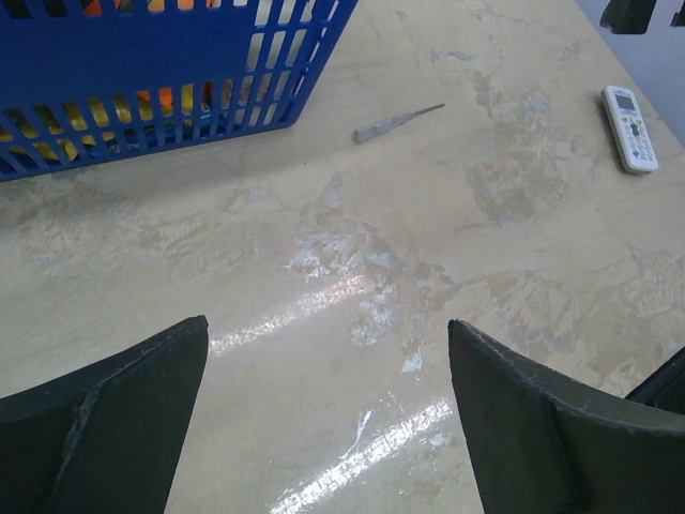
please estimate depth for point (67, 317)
31.2 centimeters
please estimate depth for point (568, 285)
46.1 centimeters
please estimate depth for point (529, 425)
8.4 centimeters
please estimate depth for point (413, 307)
39.7 centimeters
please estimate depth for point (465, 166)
47.6 centimeters
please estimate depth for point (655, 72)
63.3 centimeters
